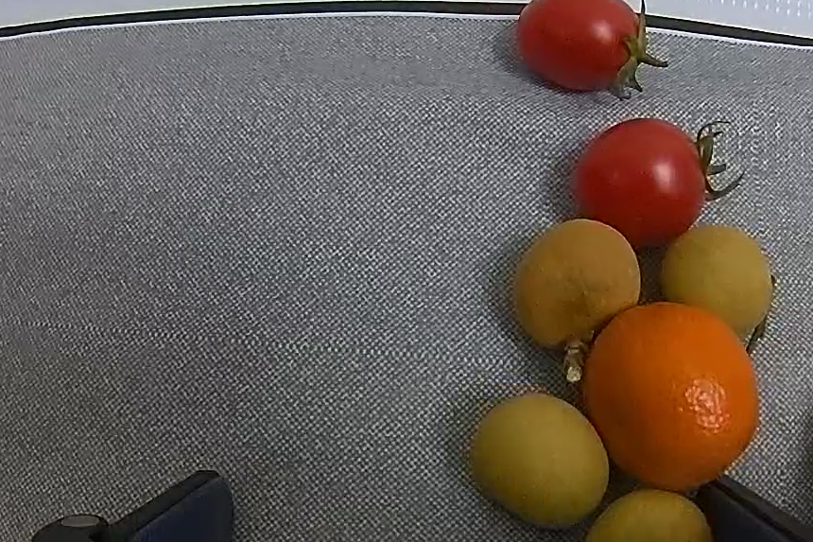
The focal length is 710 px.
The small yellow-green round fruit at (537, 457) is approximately 30 mm in width.
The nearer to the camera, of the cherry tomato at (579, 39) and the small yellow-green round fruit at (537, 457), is the small yellow-green round fruit.
